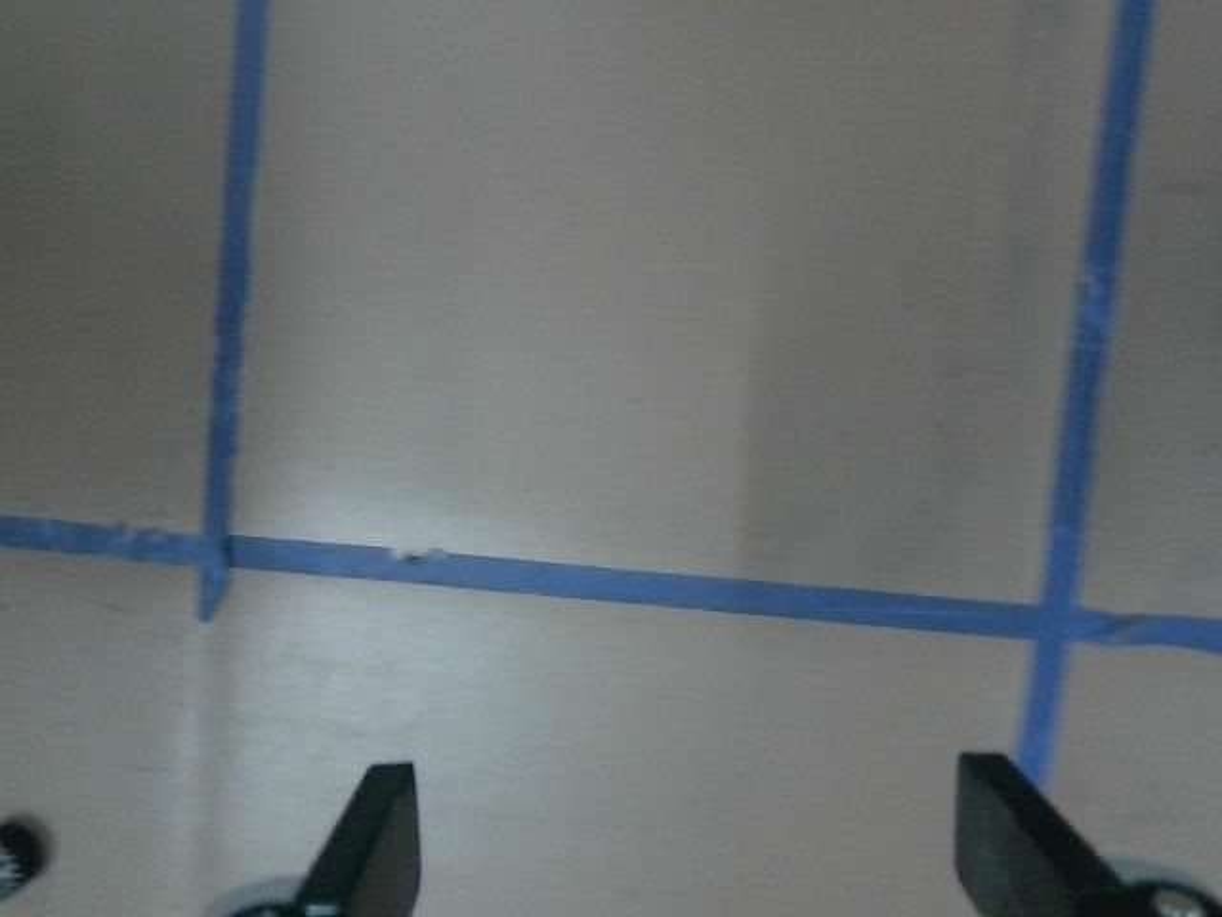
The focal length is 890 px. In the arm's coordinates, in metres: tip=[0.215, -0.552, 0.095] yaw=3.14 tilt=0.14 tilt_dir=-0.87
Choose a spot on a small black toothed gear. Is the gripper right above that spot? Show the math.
Small black toothed gear: at (12, 856)
Spot straight below the gripper: (688, 653)
Error right in the picture ≈ -0.217 m
Error up in the picture ≈ -0.065 m
Picture right, in the arm's axes = (cos(yaw), sin(yaw)) = (cos(3.14), sin(3.14)) = (-1.000, 0.002)
Picture up, in the arm's axes = (-sin(yaw), cos(yaw)) = (-0.002, -1.000)
Move = error right × picture right + error up × picture up = -0.217 × (-1.000, 0.002) + (-0.065) × (-0.002, -1.000) = (0.217, 0.065) m
Goal = tip + move = (0.215, -0.552) + (0.217, 0.065) = (0.432, -0.487) m
Distance to move = √(0.217² + 0.065²) = 0.227 m
Lined up (within 0.02 m)? 0.227 ≥ 0.02, so no
